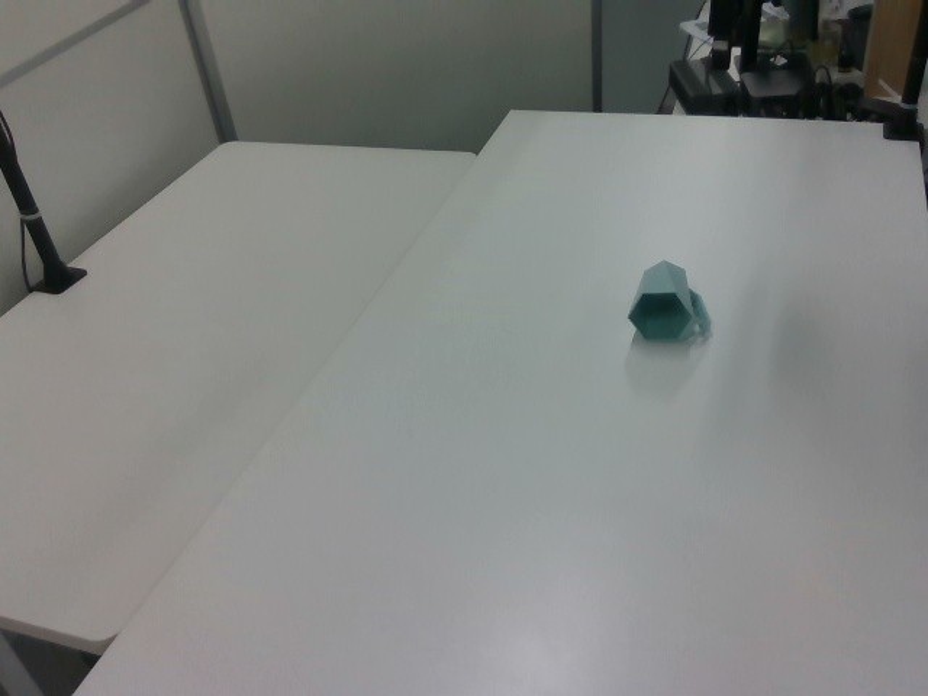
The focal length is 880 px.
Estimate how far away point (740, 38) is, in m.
1.116
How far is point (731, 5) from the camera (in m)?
0.991
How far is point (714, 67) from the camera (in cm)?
105.7
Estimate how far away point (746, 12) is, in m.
1.097
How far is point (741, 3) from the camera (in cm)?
102.0
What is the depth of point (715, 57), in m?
1.043
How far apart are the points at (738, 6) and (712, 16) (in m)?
0.042
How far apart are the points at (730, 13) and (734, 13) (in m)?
0.030
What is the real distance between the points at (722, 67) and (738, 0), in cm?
7.5
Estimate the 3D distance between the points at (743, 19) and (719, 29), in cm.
11.8
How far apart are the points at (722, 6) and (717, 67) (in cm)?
7.9
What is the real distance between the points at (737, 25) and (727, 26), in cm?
12.1
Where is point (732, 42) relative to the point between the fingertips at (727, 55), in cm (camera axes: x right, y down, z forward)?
1.6, -2.6, 3.0
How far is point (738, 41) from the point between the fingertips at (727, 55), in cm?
4.4
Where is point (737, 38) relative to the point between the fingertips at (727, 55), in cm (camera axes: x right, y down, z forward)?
2.0, -3.0, 2.5
